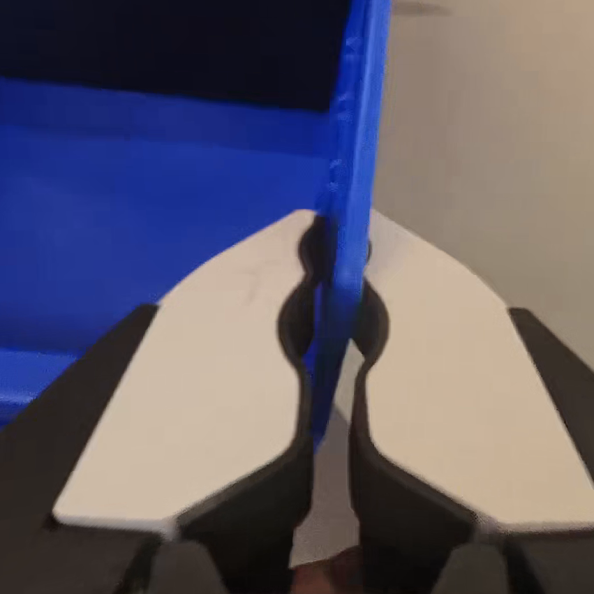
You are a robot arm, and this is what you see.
Compute the depth of the spot at pixel (174,319) in camera coordinates. (in m)
Answer: 0.094
Could you tell me how far apart the spot at pixel (393,509) and the spot at pixel (174,319) really are, in m?
Answer: 0.045
Distance of the spot at pixel (426,313) from camera < 0.04 m?
Answer: No.
Along the viewing direction, how far away is the spot at pixel (369,301), in m?
Answer: 0.097
Camera-to-spot at pixel (584,382) range, in m?
Answer: 0.079
